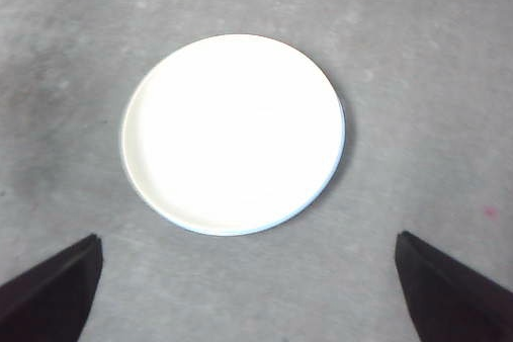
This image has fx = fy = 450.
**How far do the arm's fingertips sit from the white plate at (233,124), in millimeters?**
329 mm

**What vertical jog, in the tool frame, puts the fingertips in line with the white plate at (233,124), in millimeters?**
78 mm down

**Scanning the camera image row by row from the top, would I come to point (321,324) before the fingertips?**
no

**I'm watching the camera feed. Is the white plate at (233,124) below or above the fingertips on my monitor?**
above

